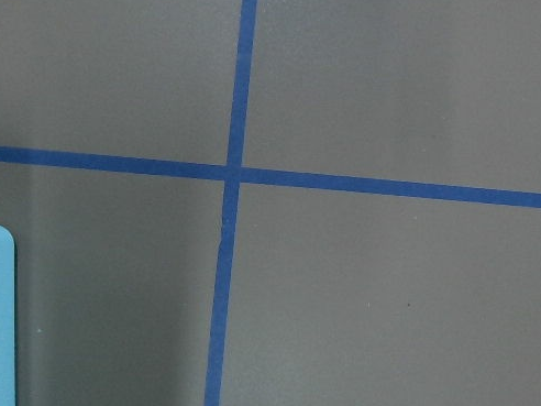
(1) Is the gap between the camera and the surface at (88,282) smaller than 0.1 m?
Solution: No.
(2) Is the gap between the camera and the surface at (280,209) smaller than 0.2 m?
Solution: No.
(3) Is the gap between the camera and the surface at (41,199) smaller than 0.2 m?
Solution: No.
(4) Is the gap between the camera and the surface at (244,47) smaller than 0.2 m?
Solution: No.
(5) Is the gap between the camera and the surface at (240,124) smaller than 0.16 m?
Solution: No.
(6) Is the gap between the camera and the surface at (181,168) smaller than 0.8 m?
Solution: Yes.
